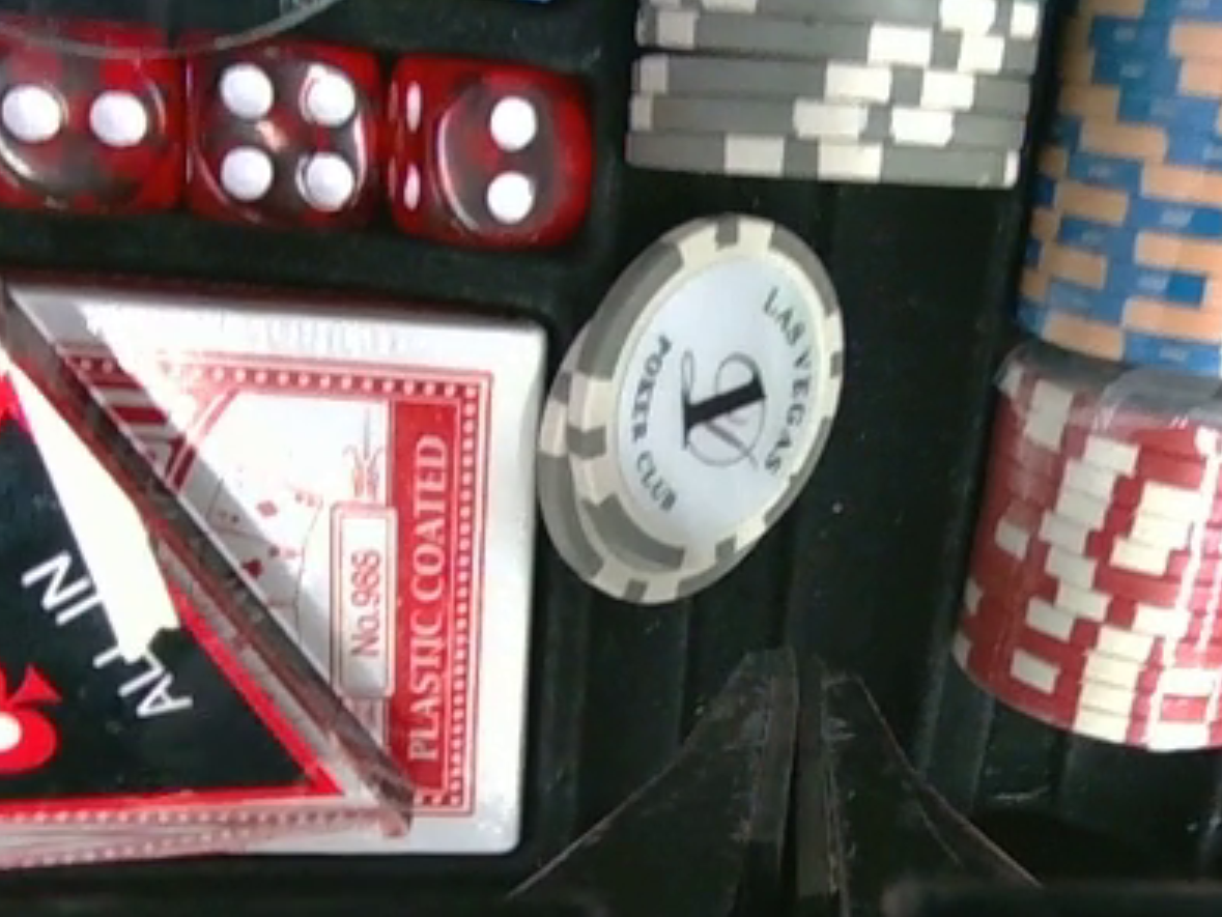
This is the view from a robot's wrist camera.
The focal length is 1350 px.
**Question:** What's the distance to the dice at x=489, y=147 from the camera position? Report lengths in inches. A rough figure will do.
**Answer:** 5

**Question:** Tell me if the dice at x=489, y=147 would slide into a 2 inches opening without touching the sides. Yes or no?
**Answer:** Yes.

